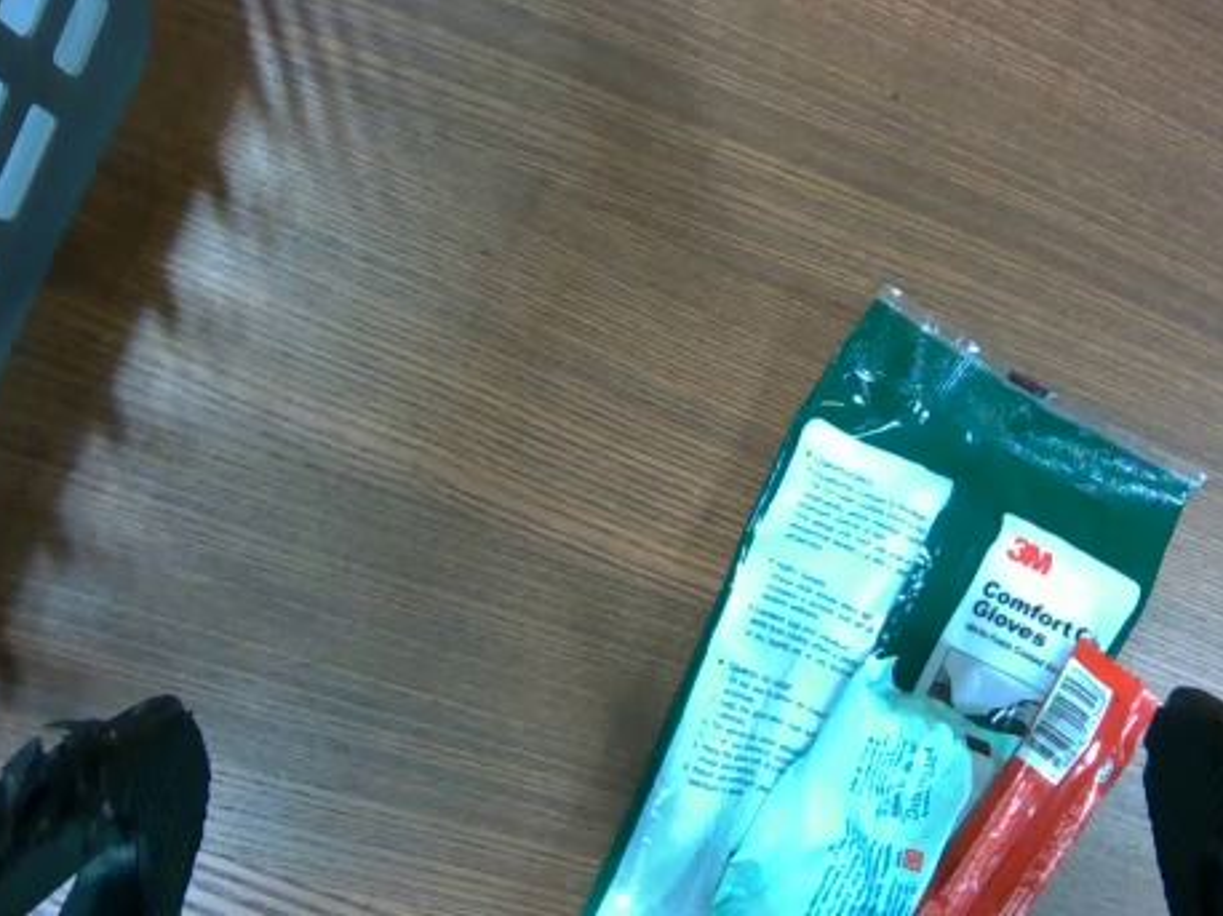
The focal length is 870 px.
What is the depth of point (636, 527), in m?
0.271
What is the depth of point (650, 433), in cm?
27.1
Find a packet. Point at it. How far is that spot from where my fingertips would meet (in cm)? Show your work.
Where the fingertips would meet: at (689, 744), depth ≈ 9.5 cm
Packet: at (1018, 837), depth ≈ 23.7 cm
Ahead = object depth − fingertip depth = 23.7 − 9.5 = 14.2 cm
Right of the fingertips ≈ 8.9 cm
Down from the fingertips ≈ 7.6 cm
Distance = √(ahead² + right² + down²) = √(14.2² + 8.9² + 7.6²) = 18.4 cm
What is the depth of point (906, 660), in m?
0.271
